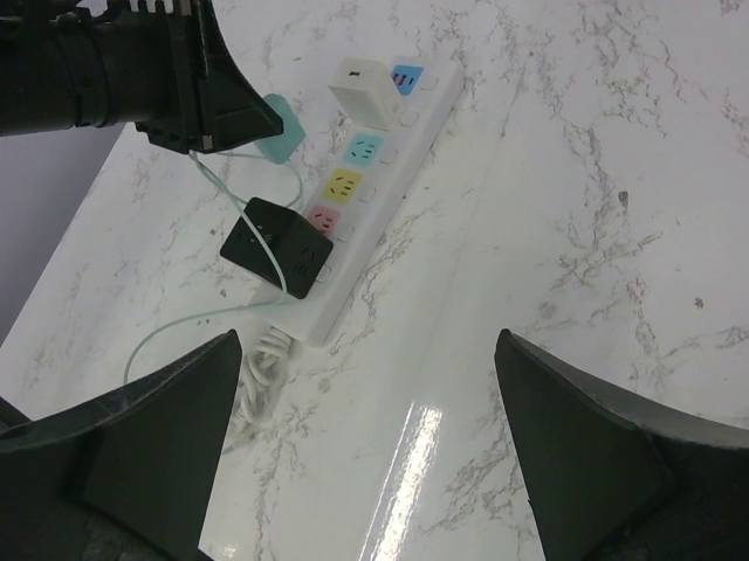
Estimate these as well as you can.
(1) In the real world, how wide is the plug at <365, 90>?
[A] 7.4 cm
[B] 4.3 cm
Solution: [A]
